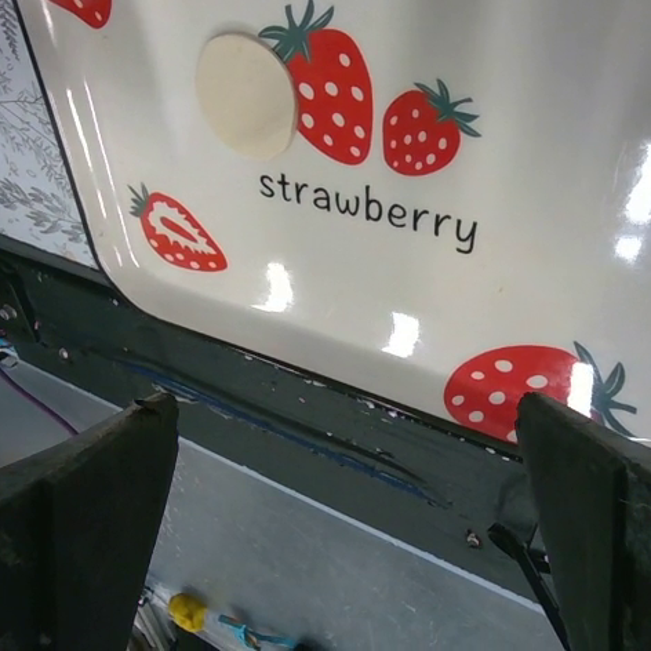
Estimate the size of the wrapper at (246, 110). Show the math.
Physical span: about 5.2 cm
Edge pixels: (246, 35), (246, 155)
Span in the image = 155 - 35 = 120 px
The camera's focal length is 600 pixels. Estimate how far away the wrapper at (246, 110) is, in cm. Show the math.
Depth = focal length * physical span / span in the image = 600 * 5.2 / 120 = 26.0 cm
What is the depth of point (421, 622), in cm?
46.5
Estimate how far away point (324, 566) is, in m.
0.490
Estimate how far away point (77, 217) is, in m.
0.382
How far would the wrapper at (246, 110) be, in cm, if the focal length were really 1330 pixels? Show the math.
Depth = focal length * physical span / span in the image = 1330 * 5.2 / 120 = 57.6 cm
